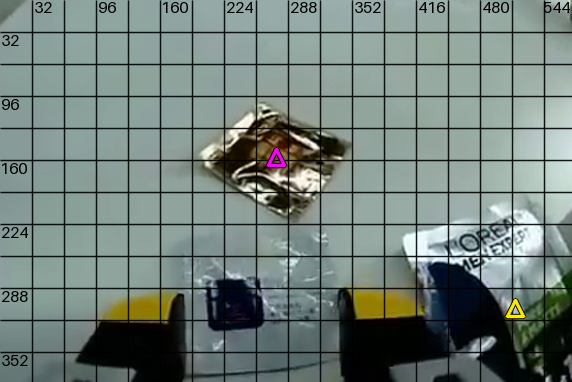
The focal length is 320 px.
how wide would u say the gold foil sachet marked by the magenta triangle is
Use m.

About 0.065 m.

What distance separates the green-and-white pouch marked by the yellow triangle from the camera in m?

About 0.106 m.

